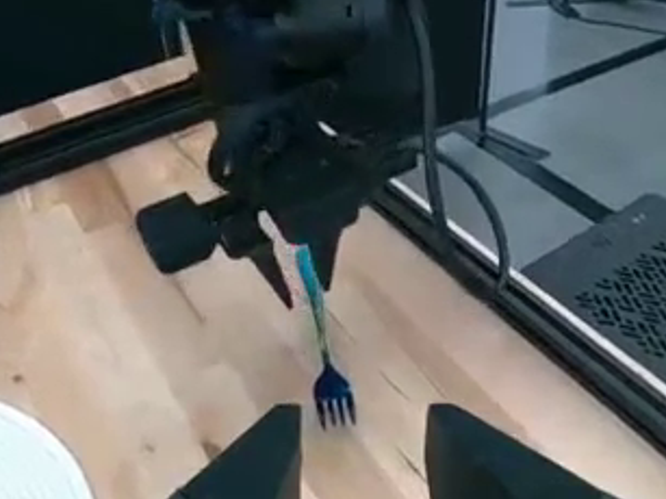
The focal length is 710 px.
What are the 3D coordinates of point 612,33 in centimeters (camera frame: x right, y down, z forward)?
(99.1, -76.3, 261.9)

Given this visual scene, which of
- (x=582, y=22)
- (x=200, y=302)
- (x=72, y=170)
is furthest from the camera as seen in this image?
(x=582, y=22)

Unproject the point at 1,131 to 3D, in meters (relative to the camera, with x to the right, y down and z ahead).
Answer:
(-0.383, -0.136, 0.801)

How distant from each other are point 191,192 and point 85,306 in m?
0.169

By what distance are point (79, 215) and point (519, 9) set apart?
260.1 cm

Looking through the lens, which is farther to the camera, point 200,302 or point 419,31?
point 200,302

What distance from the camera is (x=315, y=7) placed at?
14.58 inches

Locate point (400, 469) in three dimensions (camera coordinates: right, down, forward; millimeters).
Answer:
(40, 132, 414)

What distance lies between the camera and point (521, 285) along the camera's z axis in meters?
0.515

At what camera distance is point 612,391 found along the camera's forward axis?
435mm

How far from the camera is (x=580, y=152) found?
202.6 centimetres

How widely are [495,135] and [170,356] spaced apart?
1.792 m

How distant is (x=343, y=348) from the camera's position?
497 millimetres

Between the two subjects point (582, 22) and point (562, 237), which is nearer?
point (562, 237)

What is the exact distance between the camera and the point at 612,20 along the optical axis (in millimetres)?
2699

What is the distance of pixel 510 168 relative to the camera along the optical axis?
1.996 metres

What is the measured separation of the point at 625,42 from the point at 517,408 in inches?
95.98

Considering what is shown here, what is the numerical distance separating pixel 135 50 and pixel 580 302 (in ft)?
3.874

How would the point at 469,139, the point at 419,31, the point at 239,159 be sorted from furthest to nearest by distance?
the point at 469,139
the point at 239,159
the point at 419,31

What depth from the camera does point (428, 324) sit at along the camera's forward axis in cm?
50.8

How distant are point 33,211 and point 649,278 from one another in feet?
2.042

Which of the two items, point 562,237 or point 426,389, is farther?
point 562,237

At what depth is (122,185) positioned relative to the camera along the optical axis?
0.697 metres
